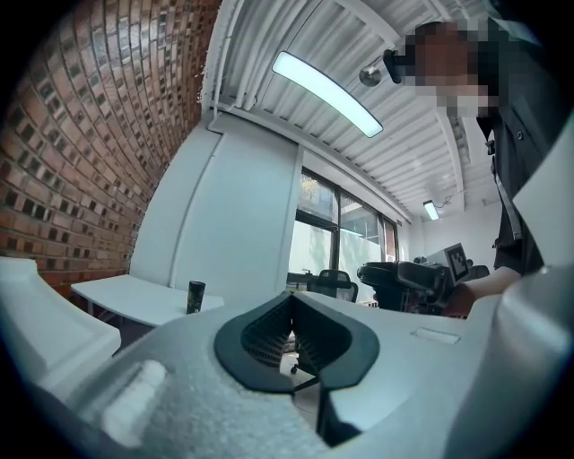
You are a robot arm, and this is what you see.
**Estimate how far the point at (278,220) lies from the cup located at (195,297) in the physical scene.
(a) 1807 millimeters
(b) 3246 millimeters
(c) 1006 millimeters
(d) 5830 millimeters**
c

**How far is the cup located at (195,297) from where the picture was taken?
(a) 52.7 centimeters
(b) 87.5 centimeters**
a

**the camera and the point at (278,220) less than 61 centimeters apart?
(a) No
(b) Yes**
a

